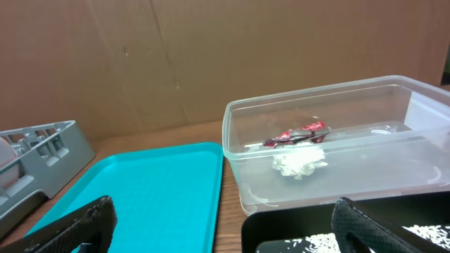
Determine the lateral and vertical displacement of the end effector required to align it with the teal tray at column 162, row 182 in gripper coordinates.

left by 11.7 cm, then down by 20.6 cm

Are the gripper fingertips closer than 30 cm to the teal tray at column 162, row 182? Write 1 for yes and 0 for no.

0

